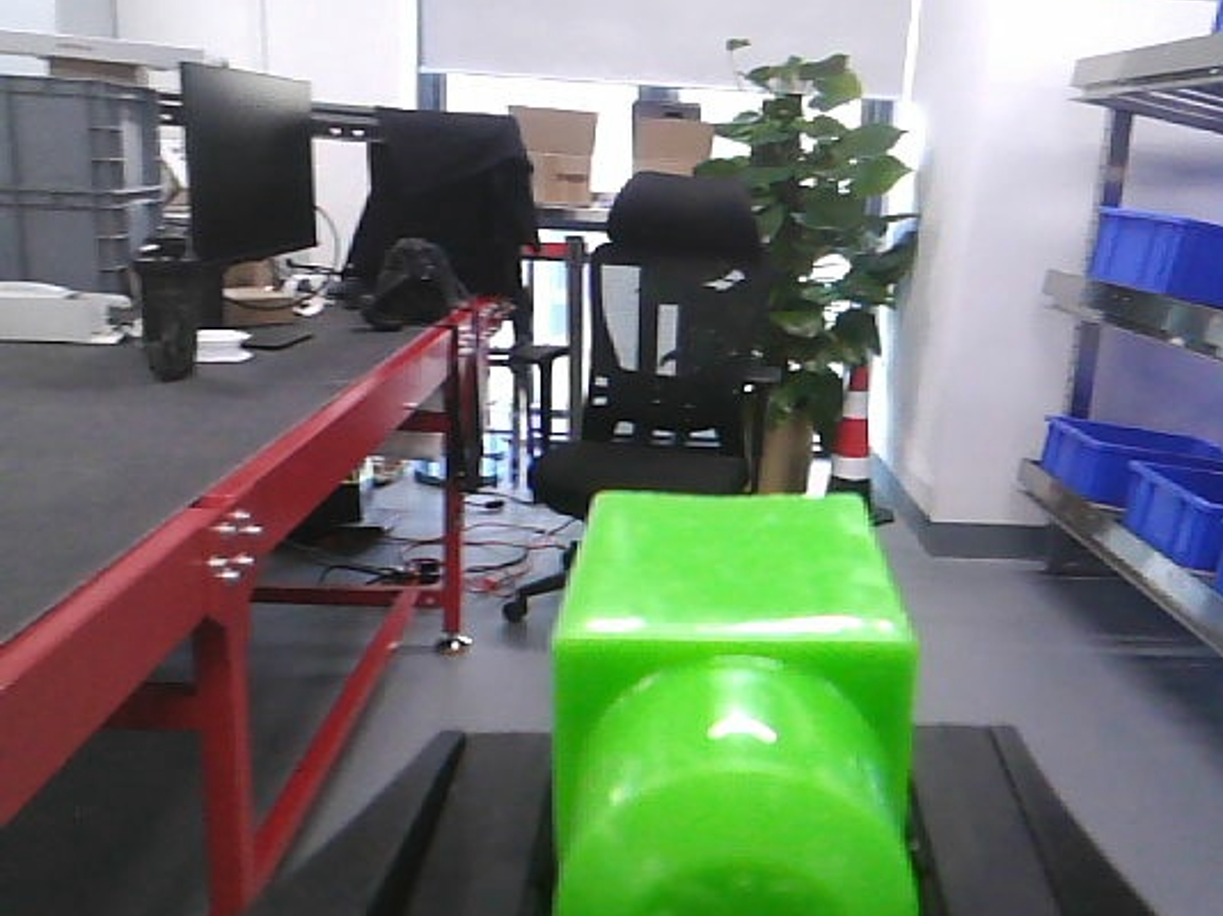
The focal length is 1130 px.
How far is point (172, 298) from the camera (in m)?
1.648
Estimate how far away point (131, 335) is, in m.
2.020
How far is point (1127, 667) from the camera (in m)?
2.617
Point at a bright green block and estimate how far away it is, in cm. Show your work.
Location: (734, 669)
Endpoints: (556, 788), (911, 785)
Size in pixels = sqrt((911 - 556)^2 + (788 - 785)^2) = 355 px
Real size: about 2.8 cm
Distance from the camera = focal length * real size / size in pixels = 1130 * 2.8 / 355 = 8.9 cm
